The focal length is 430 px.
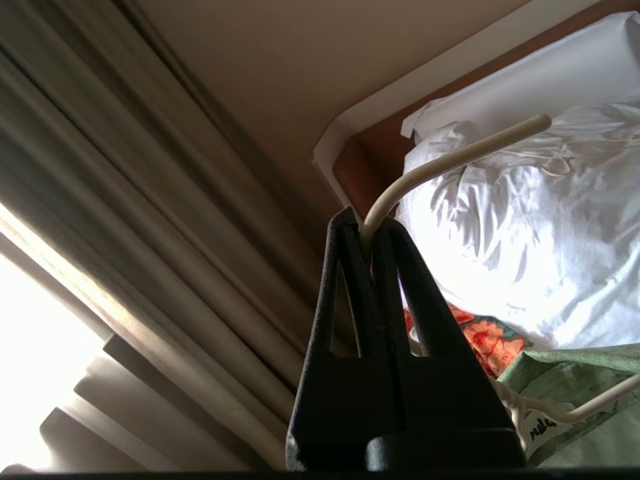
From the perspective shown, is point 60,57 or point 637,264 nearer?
point 637,264

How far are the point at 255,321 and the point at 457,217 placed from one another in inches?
41.55

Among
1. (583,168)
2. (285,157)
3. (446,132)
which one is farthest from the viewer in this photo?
(285,157)

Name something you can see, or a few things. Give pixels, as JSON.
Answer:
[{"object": "hanger", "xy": [443, 164]}]

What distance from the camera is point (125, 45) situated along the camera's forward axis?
1.804 m

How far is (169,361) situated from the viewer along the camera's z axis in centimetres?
154.4

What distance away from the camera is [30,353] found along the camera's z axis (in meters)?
1.420

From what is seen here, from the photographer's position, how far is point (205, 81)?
198.9cm

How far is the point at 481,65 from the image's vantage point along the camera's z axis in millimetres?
1542

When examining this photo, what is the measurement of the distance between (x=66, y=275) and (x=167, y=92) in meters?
0.896

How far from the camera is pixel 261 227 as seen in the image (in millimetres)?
2000

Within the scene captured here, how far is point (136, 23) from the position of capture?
6.339 ft

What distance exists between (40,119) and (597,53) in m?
1.809

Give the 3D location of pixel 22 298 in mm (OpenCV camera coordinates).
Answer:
(-986, 193, 1444)

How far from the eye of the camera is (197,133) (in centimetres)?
190.0

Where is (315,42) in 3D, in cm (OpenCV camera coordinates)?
(-1.6, -79.5, 171.9)

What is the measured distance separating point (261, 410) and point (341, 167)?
1.011m

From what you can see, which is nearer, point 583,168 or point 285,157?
point 583,168
